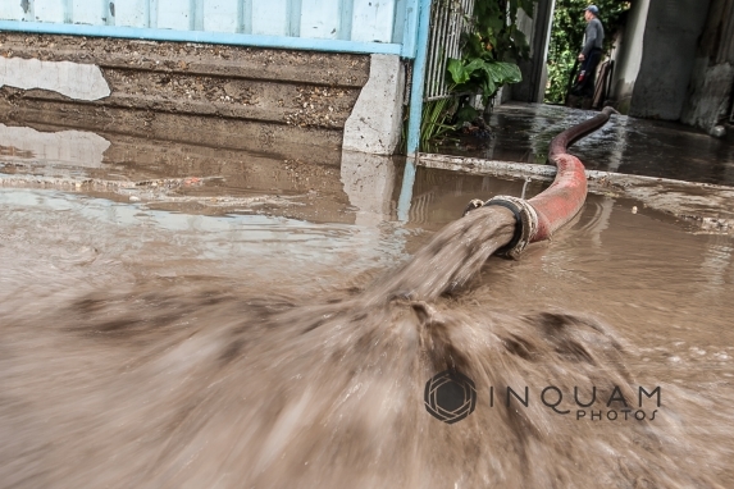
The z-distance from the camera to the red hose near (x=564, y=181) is 2.37 meters.
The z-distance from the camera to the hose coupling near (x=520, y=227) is 1.79 meters.
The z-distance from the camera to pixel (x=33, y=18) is 3.52 meters.
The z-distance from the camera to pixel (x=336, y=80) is 3.19 meters.
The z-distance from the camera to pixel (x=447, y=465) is 1.08 meters.
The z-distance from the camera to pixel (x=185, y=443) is 1.10 meters.
